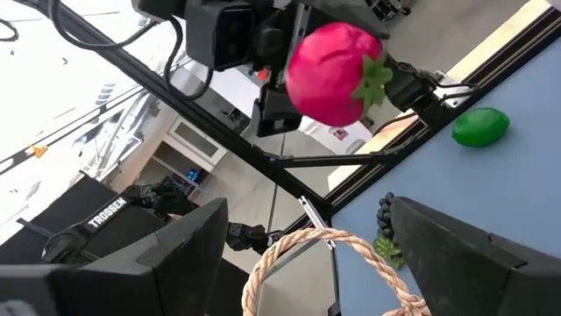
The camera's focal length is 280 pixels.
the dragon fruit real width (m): 0.066
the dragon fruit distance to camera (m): 0.169
